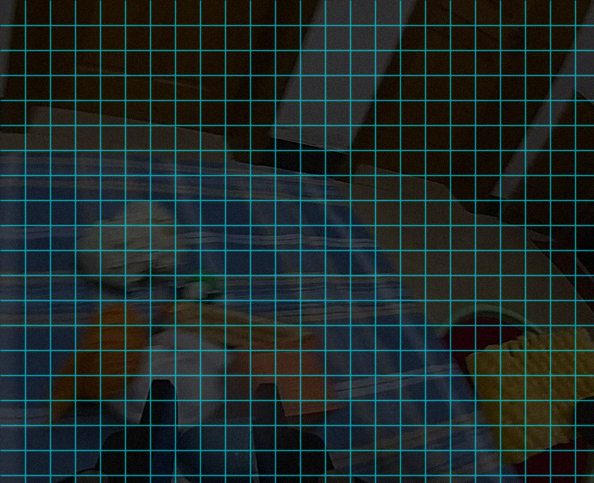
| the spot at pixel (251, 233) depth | 0.39 meters. |
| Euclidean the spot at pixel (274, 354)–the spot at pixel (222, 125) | 1.73 meters. |
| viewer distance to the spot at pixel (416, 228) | 1.92 meters. |
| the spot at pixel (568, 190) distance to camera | 2.56 meters. |
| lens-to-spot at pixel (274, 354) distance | 0.24 meters. |
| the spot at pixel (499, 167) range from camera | 2.24 meters. |
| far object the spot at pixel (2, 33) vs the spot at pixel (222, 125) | The spot at pixel (222, 125). |
